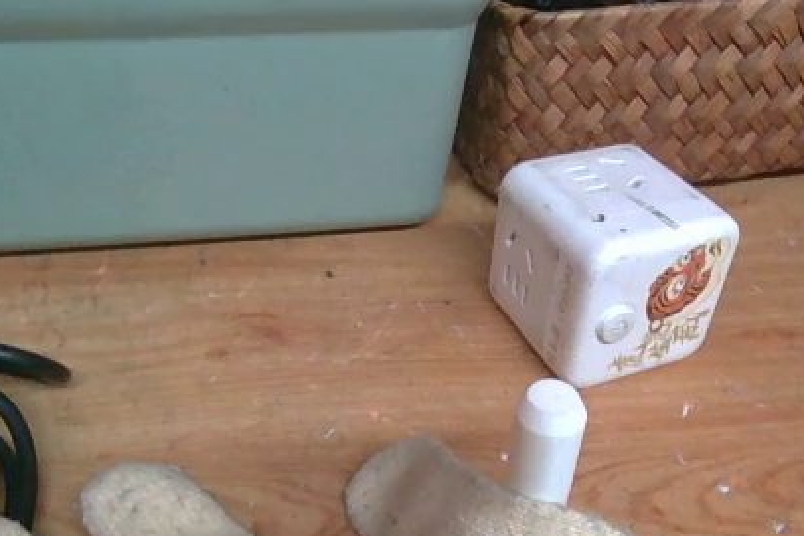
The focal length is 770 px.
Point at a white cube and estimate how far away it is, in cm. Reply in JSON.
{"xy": [613, 260], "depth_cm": 21.9}
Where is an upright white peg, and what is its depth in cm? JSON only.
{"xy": [544, 438], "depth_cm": 14.3}
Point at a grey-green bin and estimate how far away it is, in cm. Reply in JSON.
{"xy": [123, 56], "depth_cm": 24.5}
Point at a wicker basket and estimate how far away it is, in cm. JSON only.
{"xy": [716, 76], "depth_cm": 31.7}
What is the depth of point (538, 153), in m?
0.32
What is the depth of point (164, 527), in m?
0.20
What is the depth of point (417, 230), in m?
0.33
